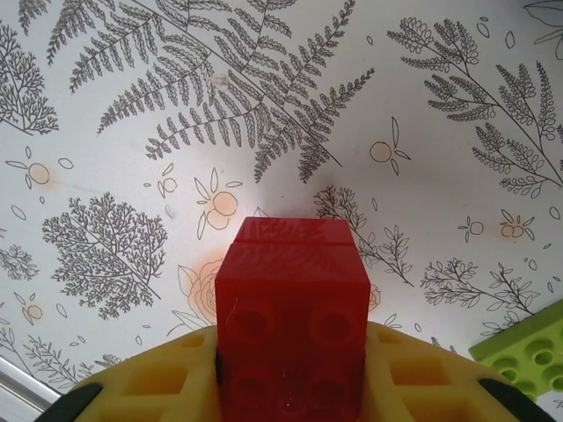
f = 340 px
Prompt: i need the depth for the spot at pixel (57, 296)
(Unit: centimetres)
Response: 16.5 centimetres

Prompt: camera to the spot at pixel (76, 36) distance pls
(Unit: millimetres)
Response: 129 millimetres

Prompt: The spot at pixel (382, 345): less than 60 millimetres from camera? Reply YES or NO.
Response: NO

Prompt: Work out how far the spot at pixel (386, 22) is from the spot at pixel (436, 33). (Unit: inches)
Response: 0.7 inches

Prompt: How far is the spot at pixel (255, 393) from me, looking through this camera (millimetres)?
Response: 78 millimetres

